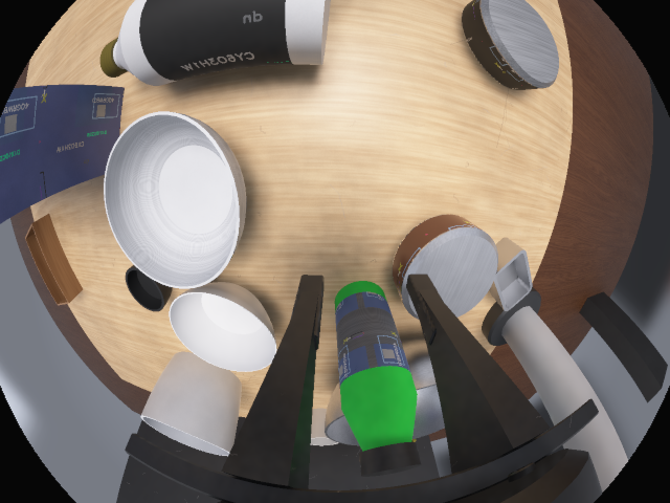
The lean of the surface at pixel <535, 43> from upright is 90 degrees.
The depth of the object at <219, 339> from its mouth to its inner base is 1.4in.
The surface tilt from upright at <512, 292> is 0 degrees.
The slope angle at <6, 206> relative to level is 90 degrees.
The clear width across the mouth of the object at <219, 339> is 3.8in.
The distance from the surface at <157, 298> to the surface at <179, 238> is 3.7in.
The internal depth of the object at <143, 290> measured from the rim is 0.6in.
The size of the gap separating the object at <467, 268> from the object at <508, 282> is 0.2in.
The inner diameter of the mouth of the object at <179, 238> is 4.2in.
